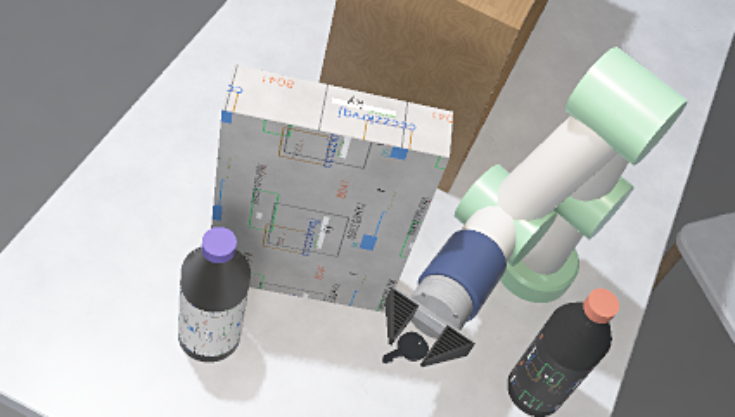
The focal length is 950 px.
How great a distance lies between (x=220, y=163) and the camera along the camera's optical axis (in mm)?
861

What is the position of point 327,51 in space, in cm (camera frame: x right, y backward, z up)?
(-4.4, -106.5, 17.6)

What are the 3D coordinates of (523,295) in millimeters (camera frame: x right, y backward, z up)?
(178, -1079, -99)

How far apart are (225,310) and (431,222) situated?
0.32 meters

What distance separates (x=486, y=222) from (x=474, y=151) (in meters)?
0.29

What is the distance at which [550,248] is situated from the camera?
1.03 m

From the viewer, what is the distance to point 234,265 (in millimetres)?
870

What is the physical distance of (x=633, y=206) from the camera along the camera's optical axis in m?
1.20

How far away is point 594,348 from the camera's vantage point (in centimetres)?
89.2

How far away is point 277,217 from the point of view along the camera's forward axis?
920mm

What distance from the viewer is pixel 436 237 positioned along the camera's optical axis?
1.12m

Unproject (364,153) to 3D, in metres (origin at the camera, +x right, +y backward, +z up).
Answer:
(-0.003, -0.824, 0.048)

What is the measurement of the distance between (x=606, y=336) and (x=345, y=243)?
268 mm

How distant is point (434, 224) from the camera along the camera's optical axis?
3.701 ft

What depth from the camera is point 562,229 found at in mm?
999
